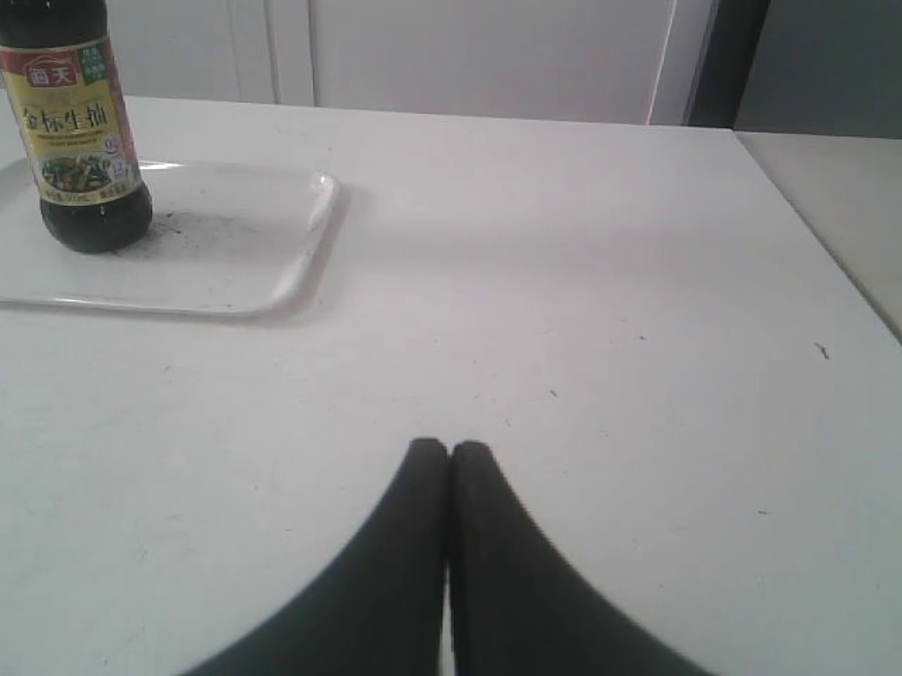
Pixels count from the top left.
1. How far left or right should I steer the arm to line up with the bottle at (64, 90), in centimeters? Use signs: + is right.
-21.6
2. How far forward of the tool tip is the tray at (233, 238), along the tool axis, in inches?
14.6
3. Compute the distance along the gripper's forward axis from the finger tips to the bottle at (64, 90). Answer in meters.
0.320
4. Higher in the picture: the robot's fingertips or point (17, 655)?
the robot's fingertips
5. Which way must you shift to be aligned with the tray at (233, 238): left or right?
left
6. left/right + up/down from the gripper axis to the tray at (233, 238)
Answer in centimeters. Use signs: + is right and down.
-14.6, 5.2
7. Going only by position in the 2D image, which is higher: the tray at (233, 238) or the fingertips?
the tray at (233, 238)
